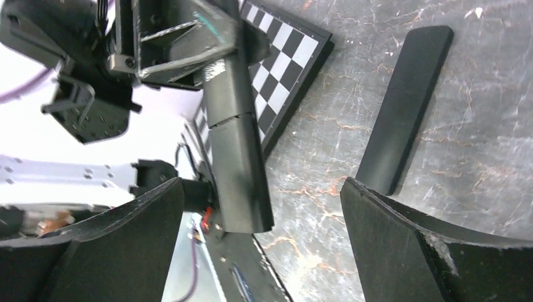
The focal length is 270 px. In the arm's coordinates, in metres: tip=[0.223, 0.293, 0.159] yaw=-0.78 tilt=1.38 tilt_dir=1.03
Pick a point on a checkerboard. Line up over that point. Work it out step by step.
Checkerboard: at (283, 73)
Spot straight below the gripper: (262, 182)
Offset right in the image ≈ -0.117 m (measured in the arm's xy plane; from this camera angle, the point appears right of the landing spot)
Offset up in the image ≈ 0.204 m
Image right, in the arm's axes = (cos(yaw), sin(yaw)) = (cos(-0.78), sin(-0.78)) = (0.711, -0.703)
Image up, in the arm's axes = (-sin(yaw), cos(yaw)) = (0.703, 0.711)
Move = offset right × image right + offset up × image up = -0.117 × (0.711, -0.703) + 0.204 × (0.703, 0.711) = (0.060, 0.227) m
New position = tip + move = (0.223, 0.293) + (0.060, 0.227) = (0.283, 0.520) m
Length of the move = √(0.060² + 0.227²) = 0.235 m
Lined up before moving (within 0.02 m)? 0.235 ≥ 0.02, so no
